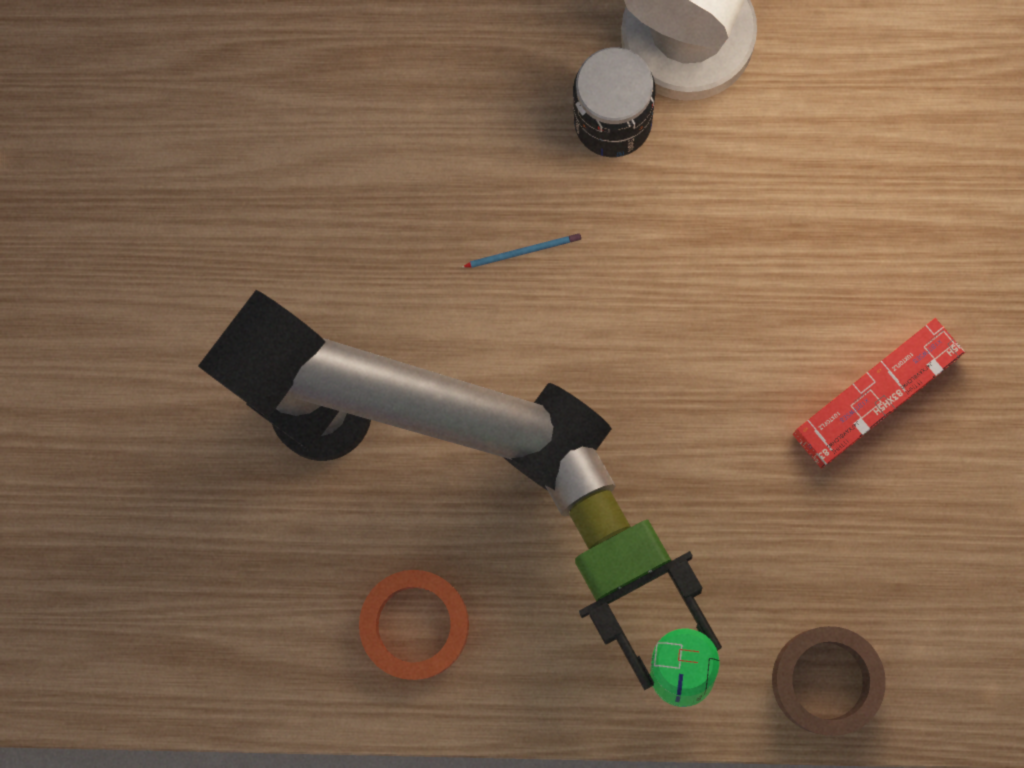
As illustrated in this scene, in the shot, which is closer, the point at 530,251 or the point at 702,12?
the point at 702,12

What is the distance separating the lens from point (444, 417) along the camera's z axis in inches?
63.42

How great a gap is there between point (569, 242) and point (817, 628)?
47.5 cm

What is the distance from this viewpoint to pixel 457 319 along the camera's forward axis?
5.974 ft

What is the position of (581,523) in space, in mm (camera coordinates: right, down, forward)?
(67, 135, 1670)

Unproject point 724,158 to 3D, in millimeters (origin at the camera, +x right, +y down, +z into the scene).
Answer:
(226, -240, 1838)

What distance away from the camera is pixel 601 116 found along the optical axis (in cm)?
172.8

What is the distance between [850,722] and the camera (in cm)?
168.4

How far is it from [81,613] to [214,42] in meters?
0.63

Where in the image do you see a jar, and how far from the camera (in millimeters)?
[613,102], 1729 millimeters

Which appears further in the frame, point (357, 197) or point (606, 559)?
point (357, 197)

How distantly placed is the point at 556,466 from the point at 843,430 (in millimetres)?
301

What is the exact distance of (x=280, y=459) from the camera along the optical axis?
180.4 centimetres

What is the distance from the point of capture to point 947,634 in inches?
68.57

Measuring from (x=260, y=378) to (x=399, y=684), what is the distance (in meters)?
0.42

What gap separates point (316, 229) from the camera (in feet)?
6.05

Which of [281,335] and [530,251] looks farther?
[530,251]

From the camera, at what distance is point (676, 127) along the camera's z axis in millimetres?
1846
